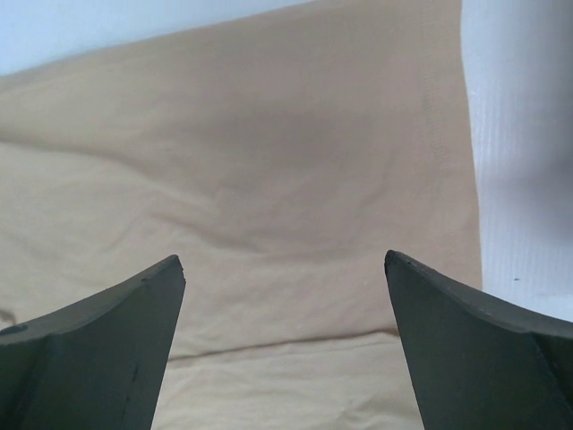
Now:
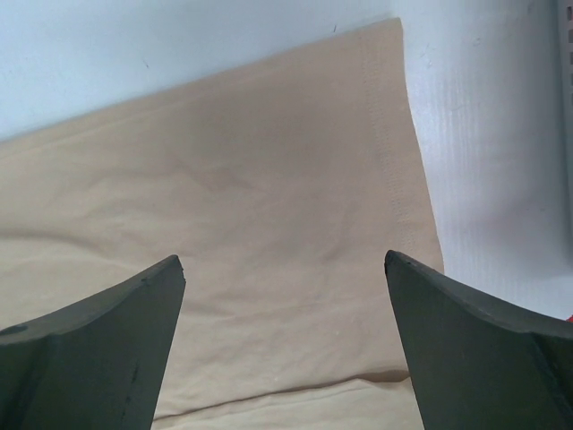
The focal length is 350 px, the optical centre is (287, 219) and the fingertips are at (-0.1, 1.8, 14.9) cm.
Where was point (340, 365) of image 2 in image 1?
[366, 315]
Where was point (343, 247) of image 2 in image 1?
[382, 192]
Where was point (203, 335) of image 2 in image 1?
[233, 273]
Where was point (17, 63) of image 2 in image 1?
out of view
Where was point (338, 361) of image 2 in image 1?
[364, 312]
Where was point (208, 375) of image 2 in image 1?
[232, 316]
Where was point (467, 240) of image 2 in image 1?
[503, 197]
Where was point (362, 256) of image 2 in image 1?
[399, 202]
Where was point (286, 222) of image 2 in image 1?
[329, 162]
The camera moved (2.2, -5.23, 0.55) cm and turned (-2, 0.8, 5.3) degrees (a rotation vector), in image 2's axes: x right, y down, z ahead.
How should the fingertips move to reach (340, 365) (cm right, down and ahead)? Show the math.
In image 1: (366, 315)
Lens distortion: small
With the camera's turn undone = (366, 315) rotated by (2, -0.8, -5.3) degrees = (368, 294)
Disparity in y = 294 - 365 = -71 px
Pixels from centre = 294 - 219 = 75 px
Depth = (focal length * move down - pixels from centre * move ahead) / disparity = (350 * (-5.23) - 75 * 0.55) / (-71) = (-1830.5 - 41.25) / (-71) = -1871.75 / (-71) = 26.4 cm
Right of the camera = (x - centre x) * depth / focal length = (340 - 287) * 26.4 / 350 = 4.0 cm
Down from the camera = (y - centre y) * depth / focal length = (365 - 219) * 26.4 / 350 = 11.0 cm
From the fingertips = (right, down, depth) - fingertips = (4.0, 11.0, 26.4) - (-0.1, 1.8, 14.9) = (4.1, 9.2, 11.5) cm
Would closing now pinch that exact spot? no
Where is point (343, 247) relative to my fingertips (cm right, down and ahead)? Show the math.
In image 1: (382, 192)
Lens distortion: small
With the camera's turn undone = (382, 192) rotated by (2, -0.8, -5.3) degrees = (374, 171)
Disparity in y = 171 - 247 = -76 px
Pixels from centre = 171 - 219 = -48 px
Depth = (focal length * move down - pixels from centre * move ahead) / disparity = (350 * (-5.23) - (-48) * 0.55) / (-76) = (-1830.5 - (-26.4)) / (-76) = -1804.1 / (-76) = 23.7 cm
Right of the camera = (x - centre x) * depth / focal length = (343 - 287) * 23.7 / 350 = 3.8 cm
Down from the camera = (y - centre y) * depth / focal length = (247 - 219) * 23.7 / 350 = 1.9 cm
From the fingertips = (right, down, depth) - fingertips = (3.8, 1.9, 23.7) - (-0.1, 1.8, 14.9) = (3.9, 0.1, 8.8) cm
Would closing now pinch that exact spot? no
